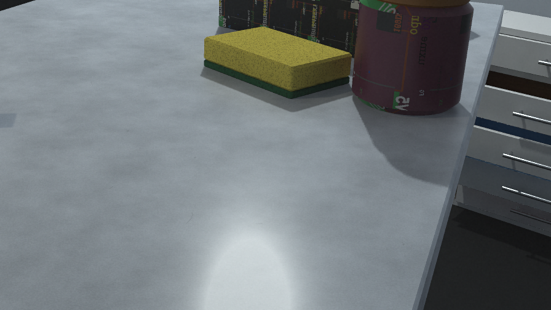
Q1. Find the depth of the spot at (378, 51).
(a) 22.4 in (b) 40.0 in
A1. (a) 22.4 in

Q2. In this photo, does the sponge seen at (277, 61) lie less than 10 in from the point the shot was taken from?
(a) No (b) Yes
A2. (a) No

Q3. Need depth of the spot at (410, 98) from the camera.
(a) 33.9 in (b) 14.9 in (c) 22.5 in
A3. (c) 22.5 in

